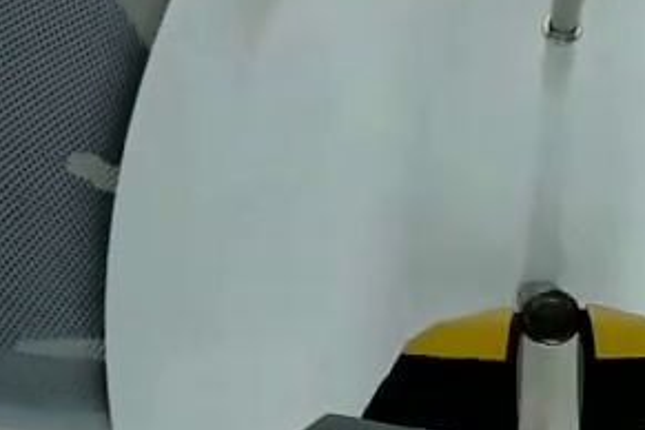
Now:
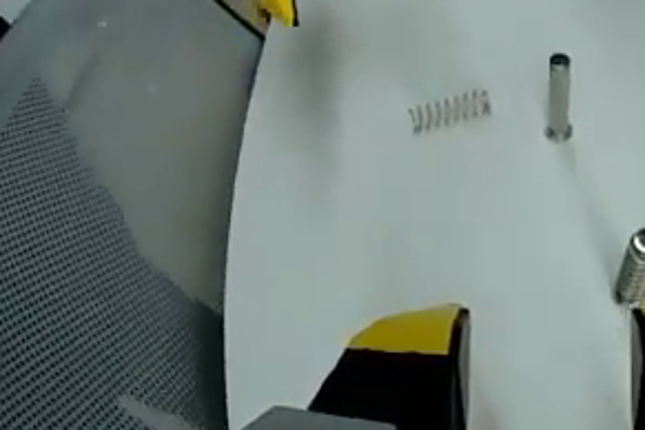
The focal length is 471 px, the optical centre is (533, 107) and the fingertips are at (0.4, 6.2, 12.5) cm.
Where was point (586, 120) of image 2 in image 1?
[599, 23]
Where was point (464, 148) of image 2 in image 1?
[439, 3]
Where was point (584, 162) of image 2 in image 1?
[577, 87]
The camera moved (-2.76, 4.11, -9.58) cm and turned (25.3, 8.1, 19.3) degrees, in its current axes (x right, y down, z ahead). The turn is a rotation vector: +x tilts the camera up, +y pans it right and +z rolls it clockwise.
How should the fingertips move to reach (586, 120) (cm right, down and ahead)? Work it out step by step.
In image 1: (599, 23)
Lens distortion: small
With the camera's turn undone = (599, 23) rotated by (-25.3, -8.1, -19.3) degrees = (536, 225)
Shift in y = 225 - 120 = 105 px
Pixels from centre = 225 - 107 = 118 px
Depth = (focal length * move down - pixels from centre * move ahead) / shift = (471 * 4.11 - 118 * (-9.58)) / 105 = (1935.81 - (-1130.44)) / 105 = 3066.25 / 105 = 29.2 cm
Right of the camera = (x - centre x) * depth / focal length = (586 - 533) * 29.2 / 471 = 3.3 cm
Down from the camera = (y - centre y) * depth / focal length = (120 - 107) * 29.2 / 471 = 0.8 cm
From the fingertips = (right, down, depth) - fingertips = (3.3, 0.8, 29.2) - (0.4, 6.2, 12.5) = (2.9, -5.4, 16.7) cm
Would closing now pinch that exact spot? no
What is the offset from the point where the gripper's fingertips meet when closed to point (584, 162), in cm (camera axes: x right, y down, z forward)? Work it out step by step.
In image 1: (577, 87)
Lens distortion: small
With the camera's turn undone = (577, 87) rotated by (-25.3, -8.1, -19.3) degrees = (539, 298)
Shift in y = 298 - 162 = 136 px
Pixels from centre = 298 - 107 = 191 px
Depth = (focal length * move down - pixels from centre * move ahead) / shift = (471 * 4.11 - 191 * (-9.58)) / 136 = (1935.81 - (-1829.78)) / 136 = 3765.59 / 136 = 27.7 cm
Right of the camera = (x - centre x) * depth / focal length = (584 - 533) * 27.7 / 471 = 3.0 cm
Down from the camera = (y - centre y) * depth / focal length = (162 - 107) * 27.7 / 471 = 3.2 cm
From the fingertips = (right, down, depth) - fingertips = (3.0, 3.2, 27.7) - (0.4, 6.2, 12.5) = (2.6, -3.0, 15.2) cm
Would closing now pinch that exact spot? no
